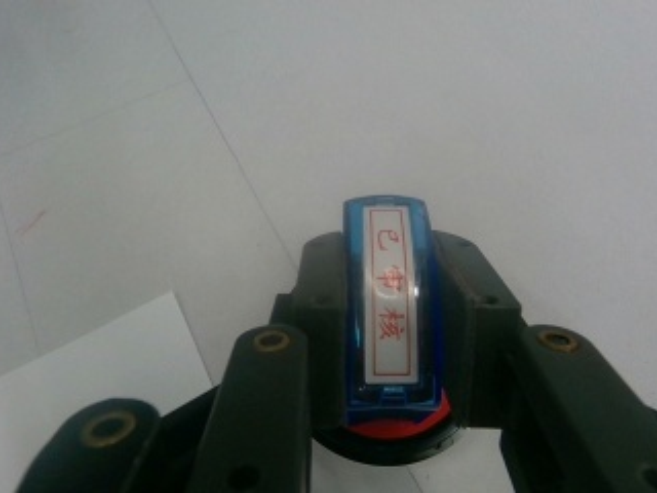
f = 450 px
The range from the camera to the spot at (21,210) is 0.18 meters.
The spot at (384,430) lies at a distance from the spot at (21,210) of about 0.16 meters.
Measured from the camera, the spot at (83,374) is 0.15 meters away.
Seen from the camera, the spot at (384,430) lies at a depth of 0.11 meters.
The spot at (538,302) has a depth from the camera of 0.15 meters.
In camera coordinates, the spot at (241,354) has a depth of 0.07 meters.
Of the spot at (251,368) and the spot at (105,185), the shallower in depth is the spot at (251,368).
